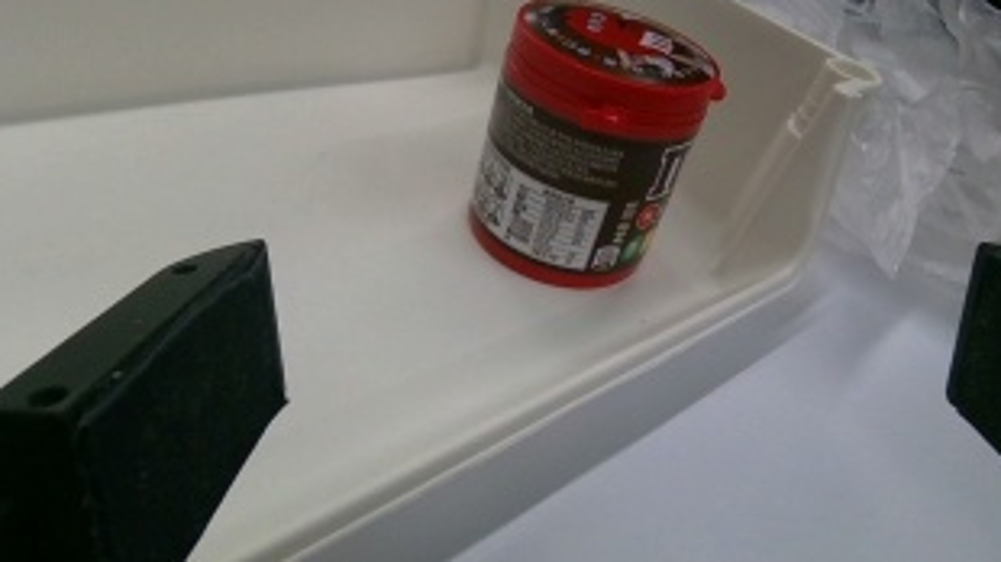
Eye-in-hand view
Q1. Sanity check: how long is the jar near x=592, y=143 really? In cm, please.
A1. around 8.9 centimeters

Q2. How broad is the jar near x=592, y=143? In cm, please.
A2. around 6.1 centimeters

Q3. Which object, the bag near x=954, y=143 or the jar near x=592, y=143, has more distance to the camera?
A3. the bag

